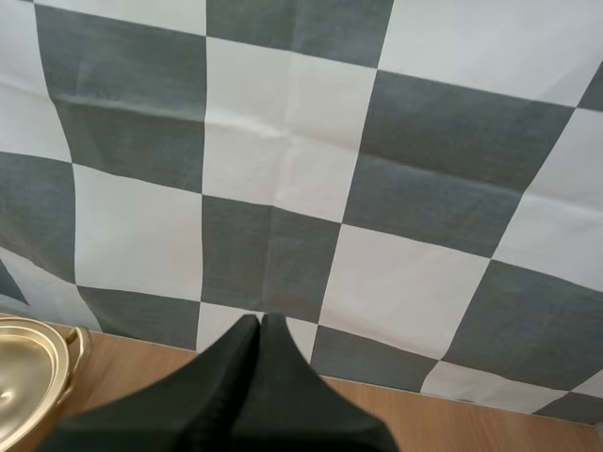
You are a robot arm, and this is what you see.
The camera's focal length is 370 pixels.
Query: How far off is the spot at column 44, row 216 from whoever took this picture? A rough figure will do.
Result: The camera is 44 centimetres from the spot at column 44, row 216.
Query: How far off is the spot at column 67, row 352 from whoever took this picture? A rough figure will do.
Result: The camera is 40 centimetres from the spot at column 67, row 352.
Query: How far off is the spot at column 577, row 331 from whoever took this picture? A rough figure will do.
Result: The camera is 39 centimetres from the spot at column 577, row 331.
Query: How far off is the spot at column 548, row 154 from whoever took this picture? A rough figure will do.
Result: The camera is 31 centimetres from the spot at column 548, row 154.
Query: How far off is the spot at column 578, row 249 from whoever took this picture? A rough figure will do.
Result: The camera is 35 centimetres from the spot at column 578, row 249.
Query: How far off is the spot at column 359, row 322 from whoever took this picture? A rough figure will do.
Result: The camera is 45 centimetres from the spot at column 359, row 322.
